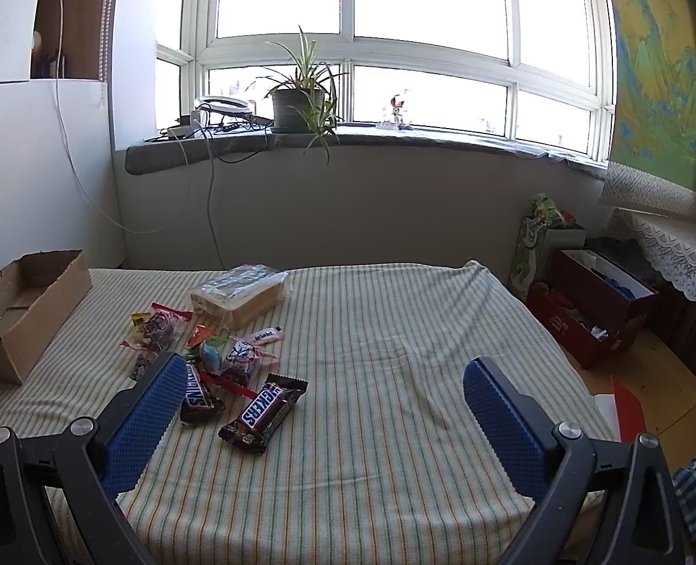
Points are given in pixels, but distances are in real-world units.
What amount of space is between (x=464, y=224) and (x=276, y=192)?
51.8 cm

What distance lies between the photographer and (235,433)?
23.5cm

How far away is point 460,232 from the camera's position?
901mm

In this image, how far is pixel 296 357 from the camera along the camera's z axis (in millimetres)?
338

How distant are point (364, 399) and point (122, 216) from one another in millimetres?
848

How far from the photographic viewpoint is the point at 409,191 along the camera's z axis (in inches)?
32.63

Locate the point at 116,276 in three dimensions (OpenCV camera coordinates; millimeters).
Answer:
(-385, -5, 463)

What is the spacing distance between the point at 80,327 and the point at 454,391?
458 mm

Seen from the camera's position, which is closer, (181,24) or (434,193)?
(434,193)

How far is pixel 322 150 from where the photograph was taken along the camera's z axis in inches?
29.72

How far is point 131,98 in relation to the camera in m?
0.717

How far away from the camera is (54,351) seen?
0.287m

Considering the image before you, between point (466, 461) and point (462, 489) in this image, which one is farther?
point (466, 461)

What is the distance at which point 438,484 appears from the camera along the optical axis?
209 mm

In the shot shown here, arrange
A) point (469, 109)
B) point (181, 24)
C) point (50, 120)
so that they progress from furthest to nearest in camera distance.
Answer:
point (469, 109) > point (181, 24) > point (50, 120)

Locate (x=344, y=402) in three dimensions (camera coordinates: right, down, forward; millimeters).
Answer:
(-2, 106, 284)

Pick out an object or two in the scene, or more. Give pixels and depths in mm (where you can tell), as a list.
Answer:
- bed [375, 435]: 252 mm
- clear-wrapped bread pack [240, 294]
- open cardboard box [17, 316]

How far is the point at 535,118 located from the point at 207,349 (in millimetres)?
1931
